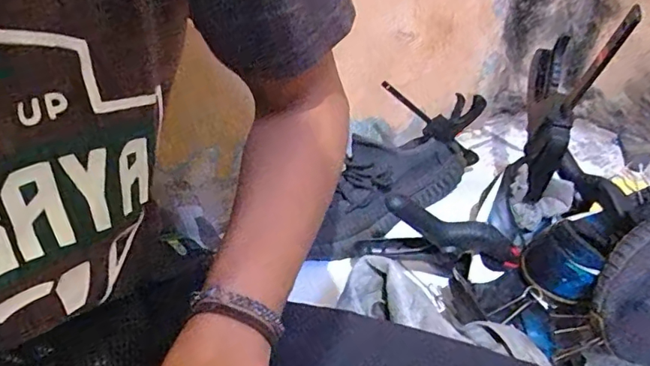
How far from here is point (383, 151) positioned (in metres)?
0.627

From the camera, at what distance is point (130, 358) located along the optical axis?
0.996ft

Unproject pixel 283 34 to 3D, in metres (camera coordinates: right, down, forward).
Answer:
(-0.026, -0.092, 0.308)

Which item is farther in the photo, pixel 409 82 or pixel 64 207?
pixel 409 82

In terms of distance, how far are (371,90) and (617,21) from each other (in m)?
0.368

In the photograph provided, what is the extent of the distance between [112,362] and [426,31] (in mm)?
548

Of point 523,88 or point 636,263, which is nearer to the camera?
point 636,263

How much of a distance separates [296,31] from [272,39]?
15mm

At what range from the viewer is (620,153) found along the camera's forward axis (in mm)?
746

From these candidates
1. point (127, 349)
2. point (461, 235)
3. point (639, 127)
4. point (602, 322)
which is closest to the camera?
point (127, 349)

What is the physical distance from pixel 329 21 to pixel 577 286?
0.351 meters

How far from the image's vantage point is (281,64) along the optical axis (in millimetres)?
324

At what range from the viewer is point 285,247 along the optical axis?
0.319 m

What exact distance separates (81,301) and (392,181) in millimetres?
428

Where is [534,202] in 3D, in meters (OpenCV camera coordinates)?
(0.235, 0.022, 0.563)

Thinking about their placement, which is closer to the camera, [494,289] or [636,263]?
[636,263]

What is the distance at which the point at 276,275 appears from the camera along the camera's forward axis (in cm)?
30.5

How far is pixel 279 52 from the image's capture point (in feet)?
1.036

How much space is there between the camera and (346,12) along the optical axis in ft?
1.101

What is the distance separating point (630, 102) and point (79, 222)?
794mm

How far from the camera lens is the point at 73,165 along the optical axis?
211 millimetres

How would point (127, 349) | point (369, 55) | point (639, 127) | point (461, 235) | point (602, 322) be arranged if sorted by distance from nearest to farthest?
point (127, 349) < point (602, 322) < point (461, 235) < point (369, 55) < point (639, 127)

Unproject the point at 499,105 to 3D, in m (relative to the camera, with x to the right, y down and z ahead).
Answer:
(0.289, -0.129, 0.829)
